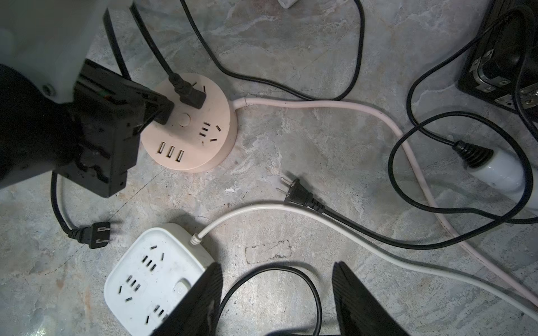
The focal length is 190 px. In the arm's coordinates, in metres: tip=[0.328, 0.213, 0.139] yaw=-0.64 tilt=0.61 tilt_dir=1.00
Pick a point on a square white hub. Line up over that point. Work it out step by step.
Square white hub: at (146, 270)
Where the gripper would land: (279, 229)
Error right in the image ≈ -0.142 m
Error up in the image ≈ -0.039 m
Image right, in the arm's axes = (cos(yaw), sin(yaw)) = (cos(-0.64), sin(-0.64)) = (0.802, -0.597)
Image up, in the arm's axes = (-sin(yaw), cos(yaw)) = (0.597, 0.802)
Move = error right · image right + error up · image up = -0.142 · (0.802, -0.597) + (-0.039) · (0.597, 0.802) = (-0.137, 0.053) m
Goal = tip + move = (0.328, 0.213) + (-0.137, 0.053) = (0.191, 0.266) m
Length of the move = √((-0.137)² + 0.053²) = 0.147 m
Lined up to begin with (within 0.02 m)? 0.147 ≥ 0.02, so no
